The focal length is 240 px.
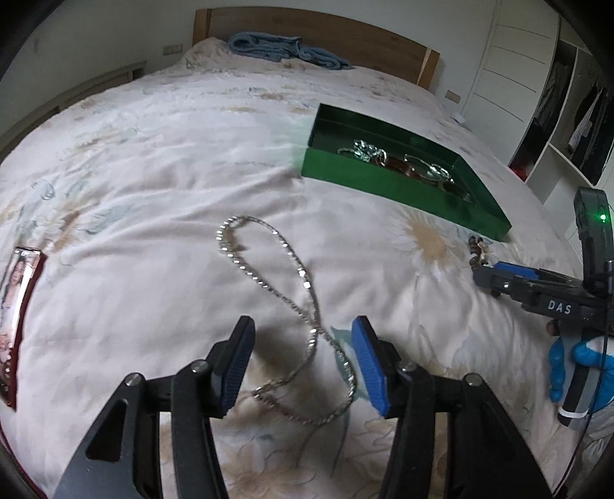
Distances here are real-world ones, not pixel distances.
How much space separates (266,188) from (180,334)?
0.15 metres

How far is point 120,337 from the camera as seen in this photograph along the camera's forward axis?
4.13 inches

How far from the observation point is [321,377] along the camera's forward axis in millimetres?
120

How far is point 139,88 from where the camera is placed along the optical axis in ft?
1.65

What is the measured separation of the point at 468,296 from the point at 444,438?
0.12 meters

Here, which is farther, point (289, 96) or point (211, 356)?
point (289, 96)

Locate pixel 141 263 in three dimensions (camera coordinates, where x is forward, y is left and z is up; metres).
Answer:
(0.136, 0.113, -0.003)

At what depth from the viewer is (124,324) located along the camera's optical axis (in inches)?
4.34

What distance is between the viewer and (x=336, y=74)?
3.347 ft

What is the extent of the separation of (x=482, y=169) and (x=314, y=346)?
2.086ft

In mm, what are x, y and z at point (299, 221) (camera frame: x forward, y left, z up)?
(188, 3, 30)

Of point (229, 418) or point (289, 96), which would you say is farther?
point (289, 96)

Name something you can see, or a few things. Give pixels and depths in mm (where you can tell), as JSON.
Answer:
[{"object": "silver chain necklace", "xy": [286, 291]}, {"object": "wardrobe", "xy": [567, 114]}, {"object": "beads", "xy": [478, 250], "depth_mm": 209}, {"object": "floral bedspread", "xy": [153, 172], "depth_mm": 201}]

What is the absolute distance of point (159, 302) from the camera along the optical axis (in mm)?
124

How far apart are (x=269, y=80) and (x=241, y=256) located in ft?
2.58

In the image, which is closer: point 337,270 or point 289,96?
point 337,270

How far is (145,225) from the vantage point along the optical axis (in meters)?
0.16

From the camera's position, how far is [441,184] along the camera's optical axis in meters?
0.28
